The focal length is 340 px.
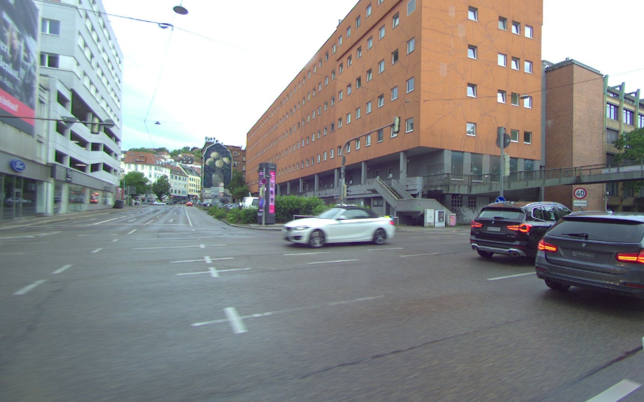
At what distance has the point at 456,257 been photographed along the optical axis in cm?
951

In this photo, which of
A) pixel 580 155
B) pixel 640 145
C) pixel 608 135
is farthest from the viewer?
pixel 608 135

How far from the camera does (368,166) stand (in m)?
47.7

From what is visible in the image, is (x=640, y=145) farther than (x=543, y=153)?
Yes

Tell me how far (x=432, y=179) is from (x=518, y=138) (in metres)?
12.0

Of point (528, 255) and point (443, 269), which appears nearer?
point (528, 255)

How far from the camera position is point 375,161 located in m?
46.3

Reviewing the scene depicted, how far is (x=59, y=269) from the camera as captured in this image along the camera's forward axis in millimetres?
7156

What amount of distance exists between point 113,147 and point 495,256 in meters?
65.5

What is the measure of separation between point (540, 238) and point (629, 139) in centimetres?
6253

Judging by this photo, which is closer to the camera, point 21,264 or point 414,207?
point 21,264

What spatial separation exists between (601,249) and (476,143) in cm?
3459

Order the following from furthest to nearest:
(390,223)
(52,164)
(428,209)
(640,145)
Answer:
1. (640,145)
2. (52,164)
3. (428,209)
4. (390,223)

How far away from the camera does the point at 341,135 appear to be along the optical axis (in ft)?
161

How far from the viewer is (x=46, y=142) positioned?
31779 millimetres

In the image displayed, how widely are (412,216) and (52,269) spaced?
29.4 m

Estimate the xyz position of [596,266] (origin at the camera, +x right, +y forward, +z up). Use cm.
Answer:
(369, 452, -84)

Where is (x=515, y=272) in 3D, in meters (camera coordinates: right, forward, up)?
(3.08, 5.38, -1.10)

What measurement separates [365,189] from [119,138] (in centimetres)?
4868

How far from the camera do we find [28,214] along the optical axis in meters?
28.1

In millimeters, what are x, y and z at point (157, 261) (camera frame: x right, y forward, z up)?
(-3936, 8242, -1398)

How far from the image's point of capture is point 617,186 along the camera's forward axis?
5074 centimetres

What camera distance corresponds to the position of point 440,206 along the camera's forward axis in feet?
100
